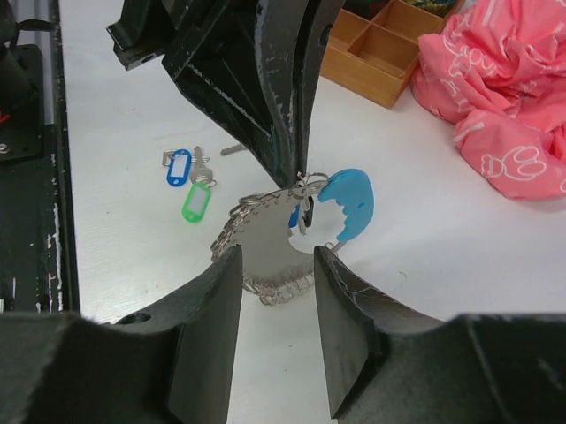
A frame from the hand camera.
The blue tag near (179, 167): how far in front of the fingers, along the direction the hand points?
[A] 0.205 m
[B] 0.131 m
Answer: A
Could you work out how far sideways the hand needs to shift to line up with the green tag near (195, 205)?
[A] right by 0.090 m
[B] left by 0.090 m
Answer: B
Left or right of the gripper: the blue tag near (179, 167)?
[A] right
[B] left
Answer: B
Give the along-axis distance from the fingertip plane to the green tag near (195, 205).
[A] 0.242 m
[B] 0.157 m
Answer: B
